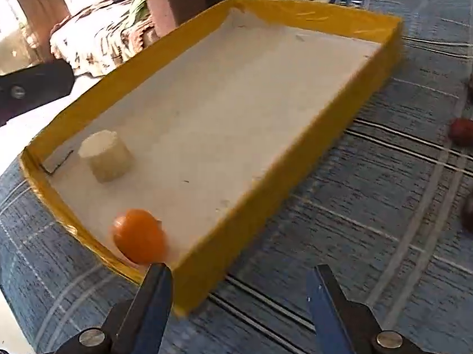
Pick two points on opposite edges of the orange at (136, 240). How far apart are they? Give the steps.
Physical size ≈ 3.1 cm
Opposite edges: (117, 249), (163, 228)
Apparent size = √((163 − 117)² + (249 − 228)²) = 51 px
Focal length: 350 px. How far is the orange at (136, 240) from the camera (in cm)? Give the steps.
Depth = focal length × physical size / apparent size = 350 × 3.1 / 51 = 21.3 cm
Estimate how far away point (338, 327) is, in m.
0.08
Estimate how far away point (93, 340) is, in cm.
7.3
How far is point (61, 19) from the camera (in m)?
2.63
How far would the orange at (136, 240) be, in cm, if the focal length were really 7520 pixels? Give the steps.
Depth = focal length × physical size / apparent size = 7520 × 3.1 / 51 = 457.1 cm
